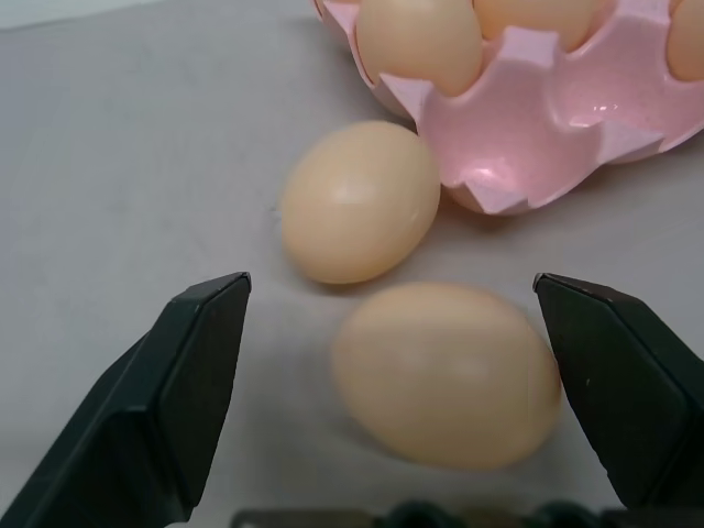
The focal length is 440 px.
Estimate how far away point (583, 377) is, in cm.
8.1
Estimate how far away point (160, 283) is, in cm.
11.7
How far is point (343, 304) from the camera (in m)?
0.112
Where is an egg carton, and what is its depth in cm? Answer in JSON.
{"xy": [548, 114], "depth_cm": 12.8}
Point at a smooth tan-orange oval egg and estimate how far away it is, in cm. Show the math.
Position in the image: (411, 39)
Endpoints: (358, 47), (481, 47)
Size in pixels = 481 − 358 = 123 px
Actual size ≈ 3.8 cm
Distance from the camera = focal length × actual size / size in pixels = 440 × 3.8 / 123 = 13.6 cm
